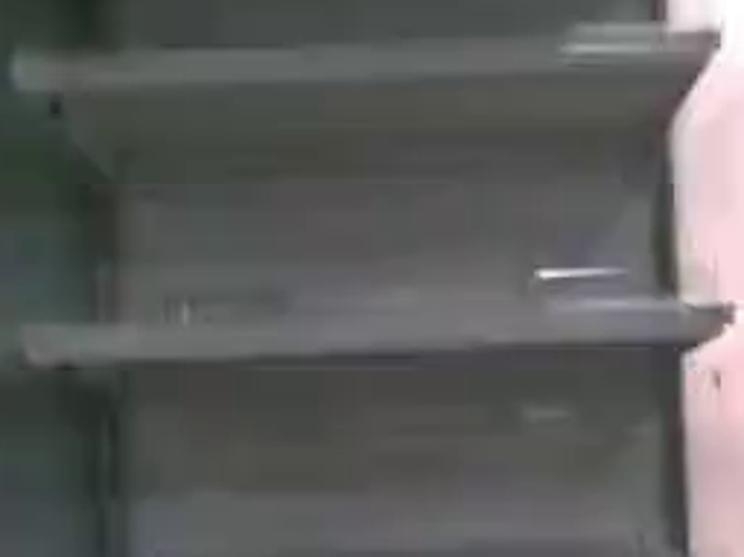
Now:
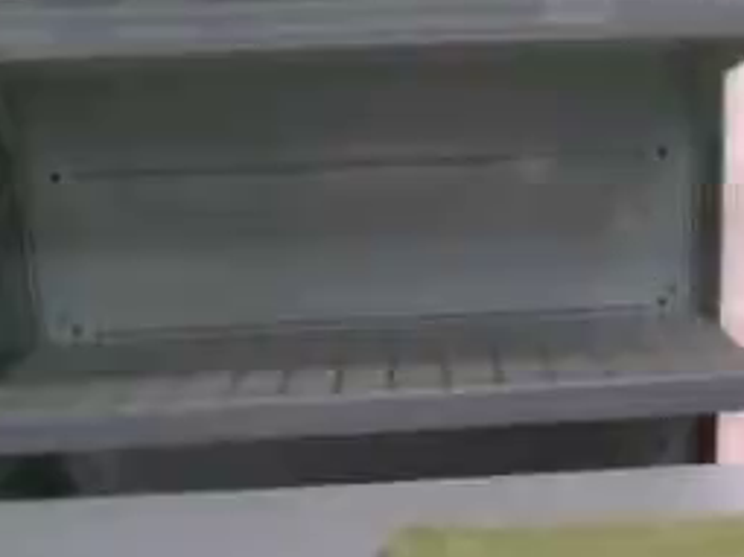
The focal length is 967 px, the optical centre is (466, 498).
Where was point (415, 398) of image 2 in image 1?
out of view
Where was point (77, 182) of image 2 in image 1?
[171, 442]
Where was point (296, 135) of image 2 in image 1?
[344, 407]
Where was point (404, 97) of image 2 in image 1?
[429, 378]
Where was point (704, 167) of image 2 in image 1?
[670, 428]
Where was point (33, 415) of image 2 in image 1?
out of view
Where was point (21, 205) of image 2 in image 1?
[126, 460]
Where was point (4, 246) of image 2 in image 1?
[109, 492]
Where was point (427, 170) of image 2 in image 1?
[447, 433]
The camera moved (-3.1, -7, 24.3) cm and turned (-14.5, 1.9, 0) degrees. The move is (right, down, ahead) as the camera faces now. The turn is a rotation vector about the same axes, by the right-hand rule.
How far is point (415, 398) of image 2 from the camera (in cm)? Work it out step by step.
In image 1: out of view, so can't triangulate
Depth by eye ≈ 98.2 cm
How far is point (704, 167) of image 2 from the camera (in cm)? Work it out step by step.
In image 1: (670, 428)
Lens distortion: small
Corrected for the turn = (670, 428) rotated by (14.5, -1.9, 0) degrees = (646, 173)
Shift in x = 646 − 704 = -58 px
Pixels from centre = 646 − 466 = 180 px
Depth = (focal length × move right − pixels from centre × move ahead) ÷ shift = (967 × (-3.1) − 180 × 24.3) ÷ (-58) = (-2997.7 − 4374) ÷ (-58) = -7371.7 ÷ (-58) = 127.1 cm
